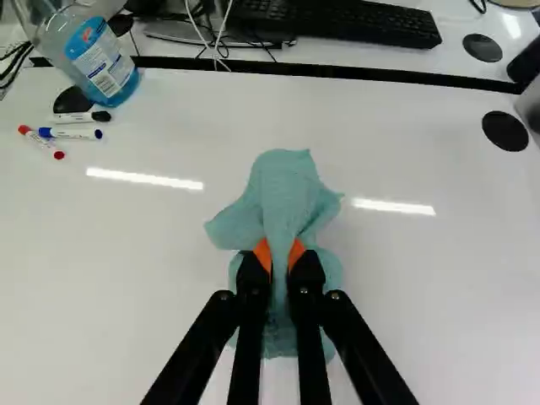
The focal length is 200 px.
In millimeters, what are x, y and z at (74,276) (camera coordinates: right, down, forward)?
(-283, 93, 273)

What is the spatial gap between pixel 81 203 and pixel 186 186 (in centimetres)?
16.7

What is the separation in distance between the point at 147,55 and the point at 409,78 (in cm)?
53.8

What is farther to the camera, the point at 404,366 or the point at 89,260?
the point at 89,260

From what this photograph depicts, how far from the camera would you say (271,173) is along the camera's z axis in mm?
162

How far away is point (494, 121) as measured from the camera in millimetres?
359

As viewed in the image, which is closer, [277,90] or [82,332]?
[82,332]

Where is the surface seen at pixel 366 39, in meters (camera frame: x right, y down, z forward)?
(0.184, -0.353, 0.409)

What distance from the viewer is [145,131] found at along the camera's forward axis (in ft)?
1.17

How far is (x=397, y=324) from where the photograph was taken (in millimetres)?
257

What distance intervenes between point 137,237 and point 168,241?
0.05m

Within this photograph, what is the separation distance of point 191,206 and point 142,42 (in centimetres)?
40.4

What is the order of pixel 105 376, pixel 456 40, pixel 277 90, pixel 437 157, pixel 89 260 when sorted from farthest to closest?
pixel 456 40
pixel 277 90
pixel 437 157
pixel 89 260
pixel 105 376

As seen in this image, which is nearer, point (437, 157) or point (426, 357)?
point (426, 357)

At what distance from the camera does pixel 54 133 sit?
0.34 m

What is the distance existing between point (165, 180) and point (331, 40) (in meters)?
0.44

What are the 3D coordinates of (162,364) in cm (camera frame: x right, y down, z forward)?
(-14.0, 18.8, 24.0)

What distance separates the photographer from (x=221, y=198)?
0.32 meters

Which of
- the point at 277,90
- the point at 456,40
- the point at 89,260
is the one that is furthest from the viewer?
the point at 456,40

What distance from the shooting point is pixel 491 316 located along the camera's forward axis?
0.850 feet

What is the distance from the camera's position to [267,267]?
13.5 centimetres

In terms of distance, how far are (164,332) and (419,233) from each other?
1.235 ft

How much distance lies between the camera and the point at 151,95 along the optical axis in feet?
1.26
